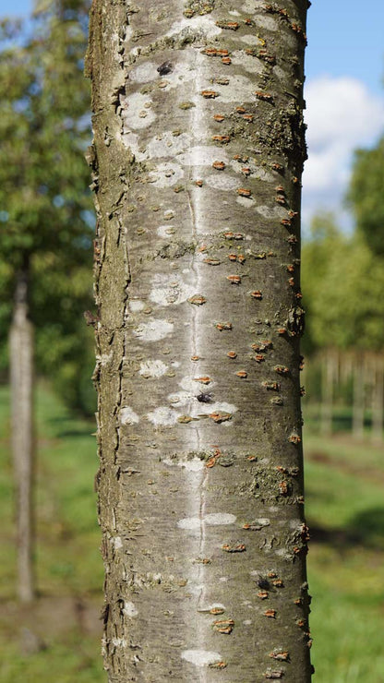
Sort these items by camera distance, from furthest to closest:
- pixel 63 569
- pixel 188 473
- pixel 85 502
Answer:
pixel 85 502 > pixel 63 569 > pixel 188 473

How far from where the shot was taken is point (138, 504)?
5.30 feet

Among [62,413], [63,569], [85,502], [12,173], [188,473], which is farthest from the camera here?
[62,413]

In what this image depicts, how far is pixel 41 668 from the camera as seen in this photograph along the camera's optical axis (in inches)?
236

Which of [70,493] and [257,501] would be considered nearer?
[257,501]

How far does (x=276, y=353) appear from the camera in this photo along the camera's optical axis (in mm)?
1646

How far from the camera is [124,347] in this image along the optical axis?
167cm

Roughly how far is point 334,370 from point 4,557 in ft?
92.5

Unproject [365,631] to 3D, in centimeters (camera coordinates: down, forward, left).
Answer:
(273, 694, -163)

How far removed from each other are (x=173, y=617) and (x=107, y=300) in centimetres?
72

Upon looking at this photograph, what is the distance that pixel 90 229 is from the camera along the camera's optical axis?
26.3 ft

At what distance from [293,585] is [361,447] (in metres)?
23.4

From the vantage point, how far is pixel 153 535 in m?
1.59

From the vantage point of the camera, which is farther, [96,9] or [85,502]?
[85,502]

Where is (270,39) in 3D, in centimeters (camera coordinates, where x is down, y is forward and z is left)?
(-70, 170, -18)

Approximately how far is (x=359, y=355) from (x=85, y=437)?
33.9 feet

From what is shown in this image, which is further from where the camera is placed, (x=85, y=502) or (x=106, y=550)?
(x=85, y=502)

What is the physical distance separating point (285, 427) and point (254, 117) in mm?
697

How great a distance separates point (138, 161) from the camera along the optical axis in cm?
167

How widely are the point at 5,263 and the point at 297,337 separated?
21.0 feet

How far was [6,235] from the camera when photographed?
7.46m

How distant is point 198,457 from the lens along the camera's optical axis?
156 centimetres

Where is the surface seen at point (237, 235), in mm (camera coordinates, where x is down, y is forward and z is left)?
(-231, 1610, -100)
